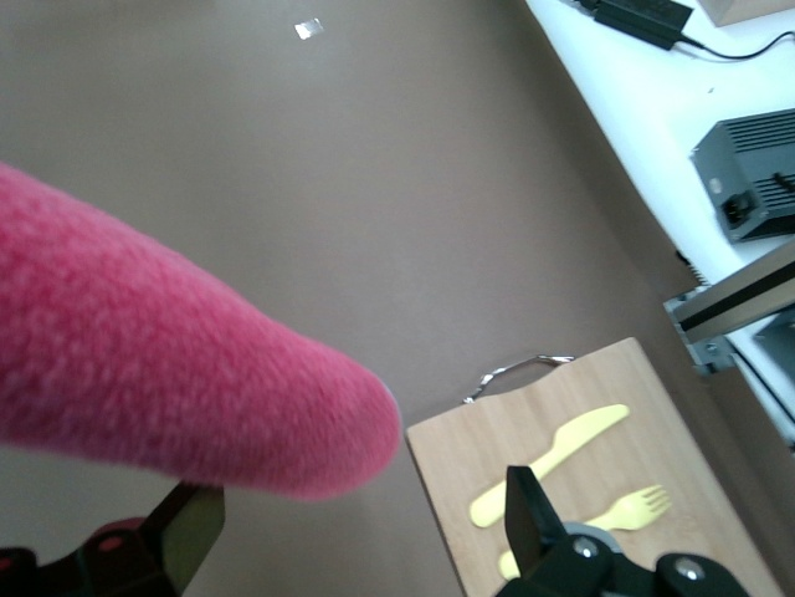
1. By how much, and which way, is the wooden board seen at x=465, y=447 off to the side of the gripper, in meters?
right by 0.07 meters
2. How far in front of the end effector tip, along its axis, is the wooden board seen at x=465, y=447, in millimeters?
255 millimeters
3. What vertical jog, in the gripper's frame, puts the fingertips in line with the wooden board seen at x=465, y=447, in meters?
down by 0.10 meters
